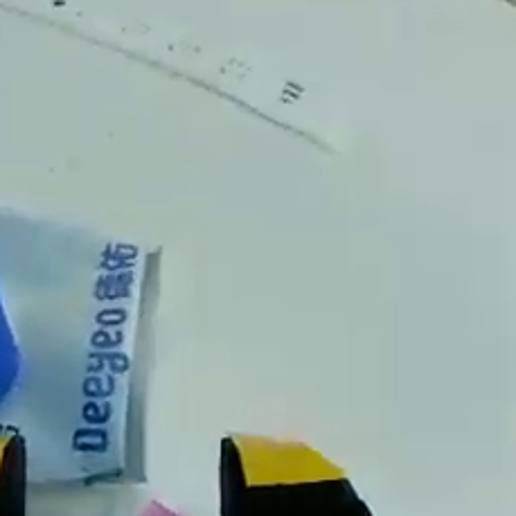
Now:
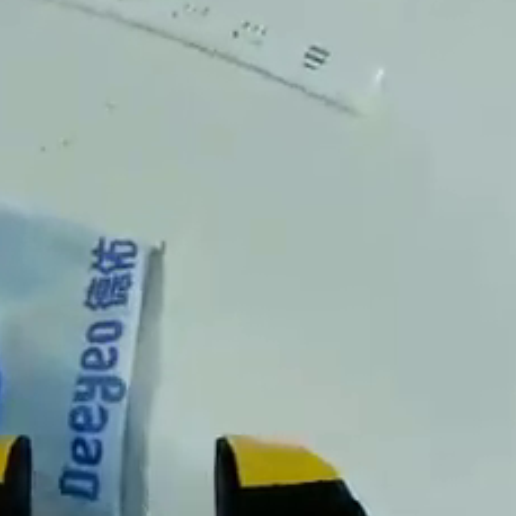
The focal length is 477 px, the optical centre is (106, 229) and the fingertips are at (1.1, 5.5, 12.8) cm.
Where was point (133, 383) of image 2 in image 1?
[135, 358]
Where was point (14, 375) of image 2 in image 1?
[32, 356]
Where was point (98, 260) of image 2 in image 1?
[104, 260]
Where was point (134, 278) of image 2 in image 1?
[135, 275]
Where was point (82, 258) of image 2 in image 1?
[91, 258]
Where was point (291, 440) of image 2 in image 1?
[291, 437]
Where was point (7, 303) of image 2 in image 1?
[26, 294]
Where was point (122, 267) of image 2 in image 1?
[125, 265]
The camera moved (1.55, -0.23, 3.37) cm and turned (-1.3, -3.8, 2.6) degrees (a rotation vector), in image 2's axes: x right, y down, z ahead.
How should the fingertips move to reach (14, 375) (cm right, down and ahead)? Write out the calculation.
In image 1: (32, 356)
Lens distortion: small
Without the rotation = (32, 356) rotated by (1.3, 3.8, -2.6) degrees = (70, 346)
Parallax in x = 70 - 14 = 56 px
Pixels from centre = 70 - 106 = -36 px
Depth = (focal length × move right - pixels from centre × move ahead) / parallax = (477 × 1.55 - (-36) × 3.37) / 56 = (739.35 - (-121.32)) / 56 = 860.67 / 56 = 15.4 cm
Right of the camera ≈ -3.1 cm
Down from the camera ≈ 4.9 cm
From the fingertips = (right, down, depth) - fingertips = (-3.1, 4.9, 15.4) - (1.1, 5.5, 12.8) = (-4.2, -0.6, 2.6) cm
Would the fingertips close on that exact spot? no
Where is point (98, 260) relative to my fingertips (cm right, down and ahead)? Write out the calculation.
In image 1: (104, 260)
Lens distortion: small
Without the rotation = (104, 260) rotated by (1.3, 3.8, -2.6) degrees = (137, 249)
Parallax in x = 137 - 98 = 39 px
Pixels from centre = 137 - 106 = 31 px
Depth = (focal length × move right - pixels from centre × move ahead) / parallax = (477 × 1.55 - 31 × 3.37) / 39 = (739.35 - 104.47) / 39 = 634.88 / 39 = 16.3 cm
Right of the camera = (x - centre x) × depth / focal length = (98 - 106) × 16.3 / 477 = -0.3 cm
Down from the camera = (y - centre y) × depth / focal length = (260 - 229) × 16.3 / 477 = 1.1 cm
From the fingertips = (right, down, depth) - fingertips = (-0.3, 1.1, 16.3) - (1.1, 5.5, 12.8) = (-1.4, -4.4, 3.5) cm
Would the fingertips close on that exact spot? no
